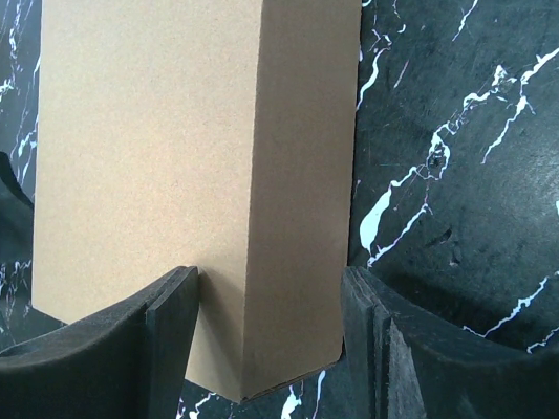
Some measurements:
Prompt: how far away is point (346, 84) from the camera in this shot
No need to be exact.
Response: 17 cm

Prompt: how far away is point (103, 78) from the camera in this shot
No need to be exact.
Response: 20 cm

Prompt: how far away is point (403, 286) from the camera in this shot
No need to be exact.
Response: 16 cm

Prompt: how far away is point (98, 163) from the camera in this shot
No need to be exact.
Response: 20 cm

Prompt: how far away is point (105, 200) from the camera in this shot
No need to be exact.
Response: 20 cm

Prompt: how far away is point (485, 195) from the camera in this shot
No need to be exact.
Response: 14 cm

